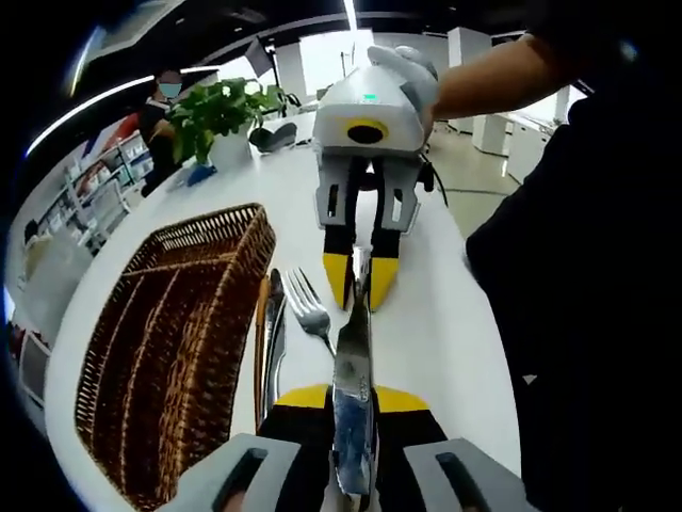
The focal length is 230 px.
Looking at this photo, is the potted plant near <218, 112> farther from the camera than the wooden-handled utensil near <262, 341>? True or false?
true
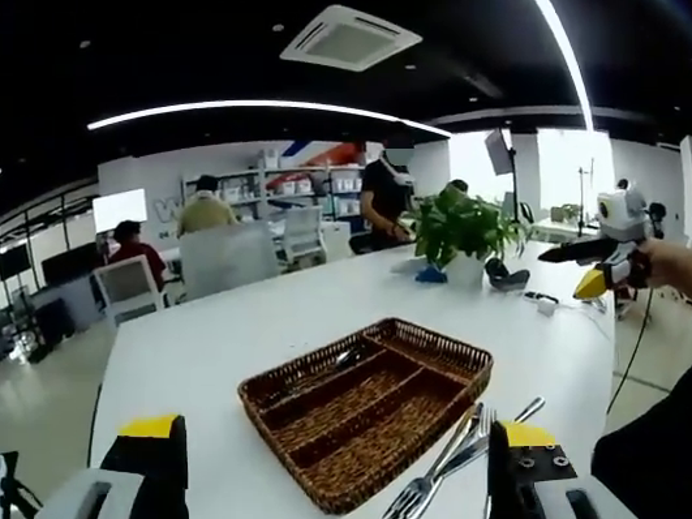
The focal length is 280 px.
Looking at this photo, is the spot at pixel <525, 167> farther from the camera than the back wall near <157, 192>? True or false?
true
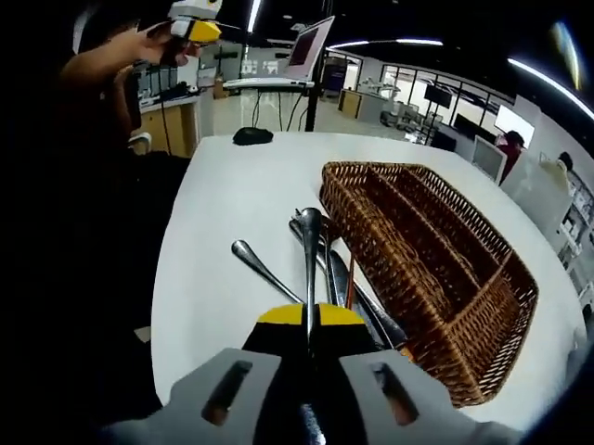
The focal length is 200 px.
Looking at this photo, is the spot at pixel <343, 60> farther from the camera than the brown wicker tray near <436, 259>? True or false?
true
